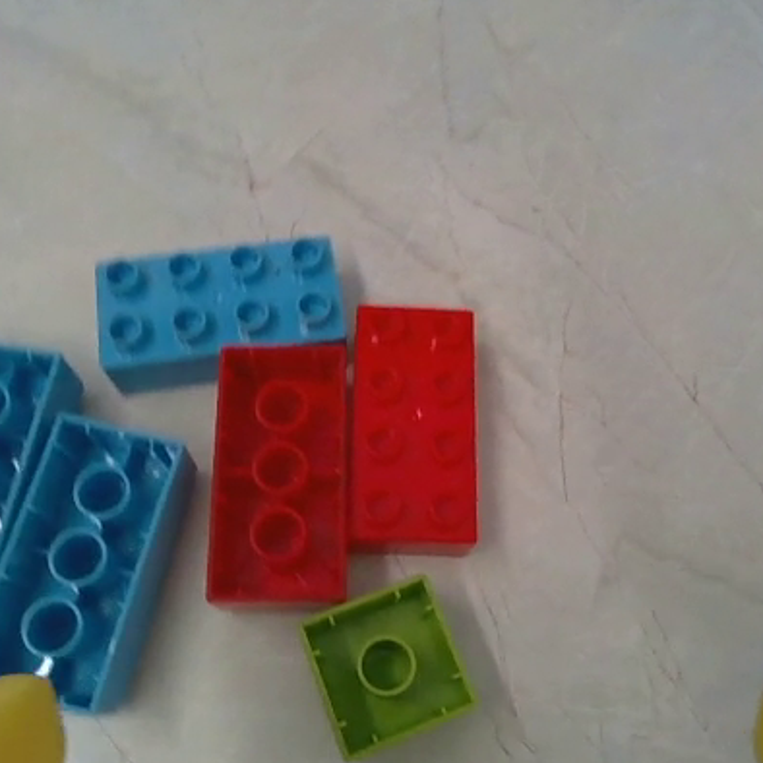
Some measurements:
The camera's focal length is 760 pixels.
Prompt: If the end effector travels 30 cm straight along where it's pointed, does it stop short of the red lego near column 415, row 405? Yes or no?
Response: No

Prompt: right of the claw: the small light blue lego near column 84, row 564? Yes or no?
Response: No

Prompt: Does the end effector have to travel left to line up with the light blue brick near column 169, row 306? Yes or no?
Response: Yes

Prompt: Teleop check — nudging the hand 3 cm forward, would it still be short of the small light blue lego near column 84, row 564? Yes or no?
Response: Yes

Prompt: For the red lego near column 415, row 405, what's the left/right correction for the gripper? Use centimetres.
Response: right: 0.3

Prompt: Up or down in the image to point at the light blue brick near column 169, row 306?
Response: up

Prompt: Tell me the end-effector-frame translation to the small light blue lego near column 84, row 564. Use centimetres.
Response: left: 7.4 / down: 3.4 / forward: 7.5

